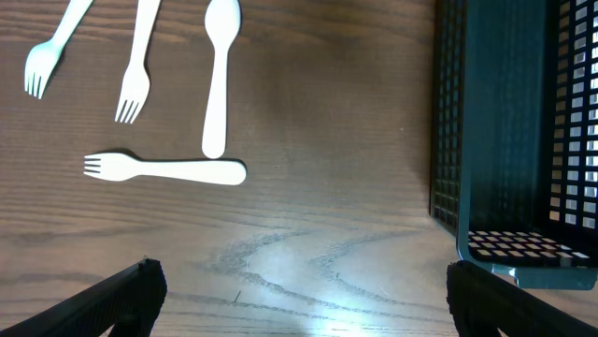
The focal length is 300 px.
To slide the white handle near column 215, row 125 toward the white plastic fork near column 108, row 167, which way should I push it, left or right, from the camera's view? left
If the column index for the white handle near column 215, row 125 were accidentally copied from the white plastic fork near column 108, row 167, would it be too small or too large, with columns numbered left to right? too small
